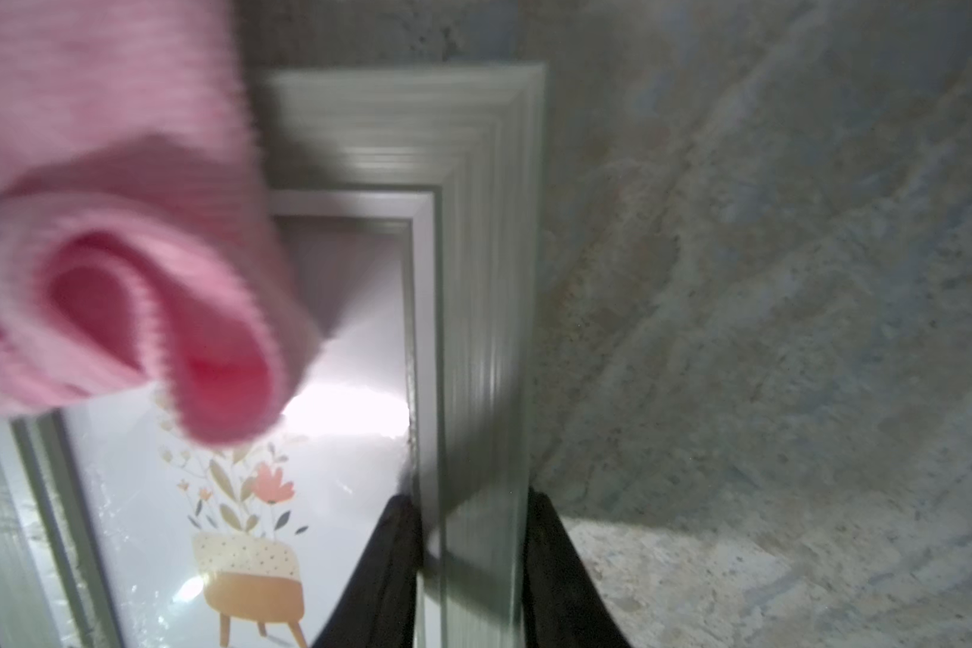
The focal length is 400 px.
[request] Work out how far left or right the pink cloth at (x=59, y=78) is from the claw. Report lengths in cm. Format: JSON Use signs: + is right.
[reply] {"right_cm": -6}
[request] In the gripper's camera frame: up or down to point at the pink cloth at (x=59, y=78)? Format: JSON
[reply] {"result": "up"}
